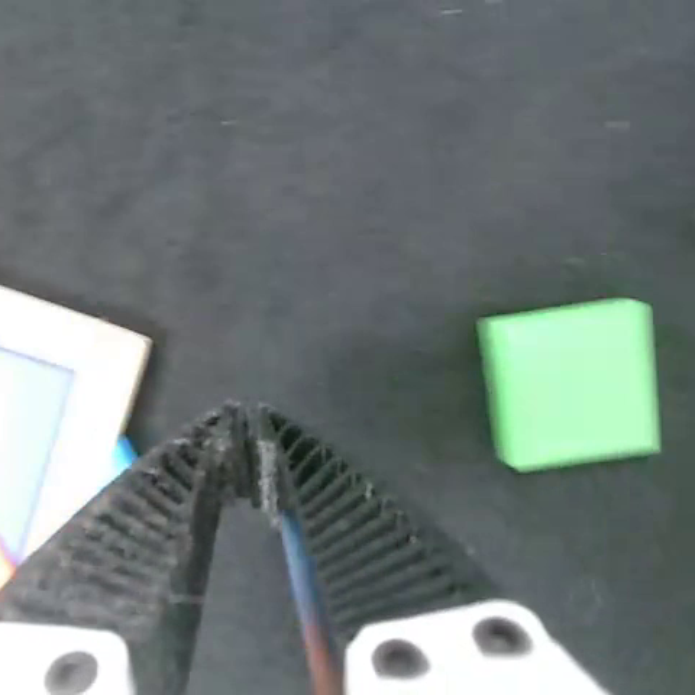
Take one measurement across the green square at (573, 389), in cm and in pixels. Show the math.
Physical span ≈ 3.7 cm
Edge pixels: (562, 306), (584, 464)
Span in the image = √((584 − 562)² + (464 − 306)²) = 160 px
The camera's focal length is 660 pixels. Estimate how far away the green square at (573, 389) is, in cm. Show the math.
Distance = focal length × physical span ÷ span in the image = 660 × 3.7 ÷ 160 = 15.3 cm
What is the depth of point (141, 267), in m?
0.151
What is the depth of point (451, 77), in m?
0.152
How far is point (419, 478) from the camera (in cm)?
16.0
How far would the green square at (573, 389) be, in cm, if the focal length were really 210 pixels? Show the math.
Distance = focal length × physical span ÷ span in the image = 210 × 3.7 ÷ 160 = 4.9 cm
